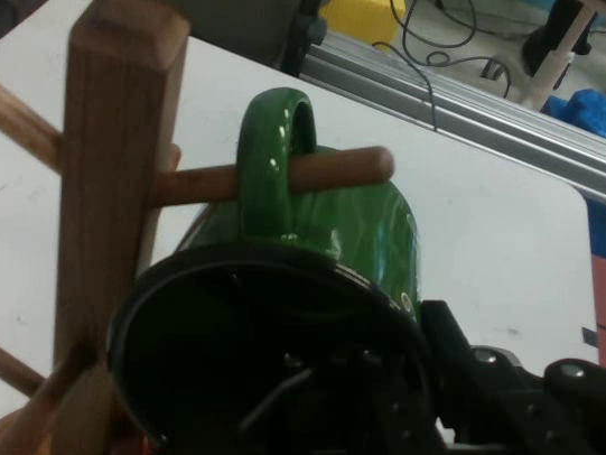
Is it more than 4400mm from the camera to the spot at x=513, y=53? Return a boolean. False
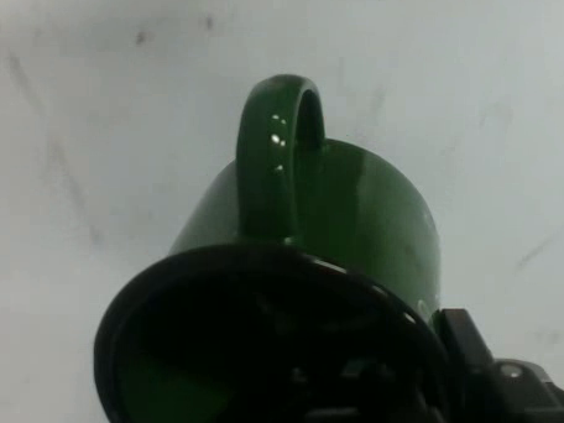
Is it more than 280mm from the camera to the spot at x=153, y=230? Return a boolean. True
